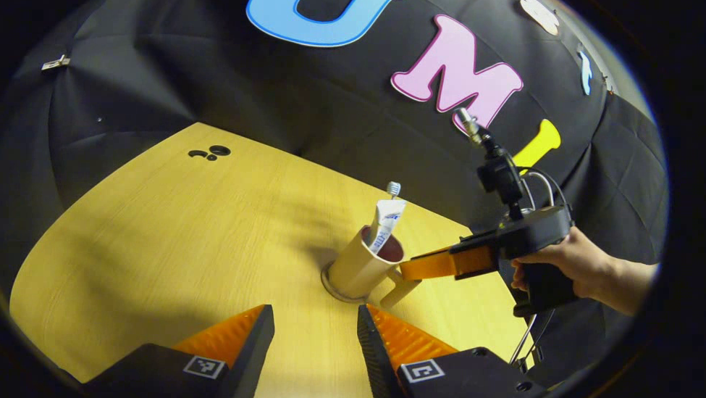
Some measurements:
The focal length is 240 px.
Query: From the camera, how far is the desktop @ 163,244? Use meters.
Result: 0.218 m
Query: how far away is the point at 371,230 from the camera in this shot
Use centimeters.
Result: 28.8 cm
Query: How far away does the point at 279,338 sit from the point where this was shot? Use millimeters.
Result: 209 mm
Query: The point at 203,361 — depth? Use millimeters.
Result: 55 mm
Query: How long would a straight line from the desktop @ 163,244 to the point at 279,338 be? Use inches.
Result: 7.8 in
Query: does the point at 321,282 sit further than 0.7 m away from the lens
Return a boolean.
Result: False
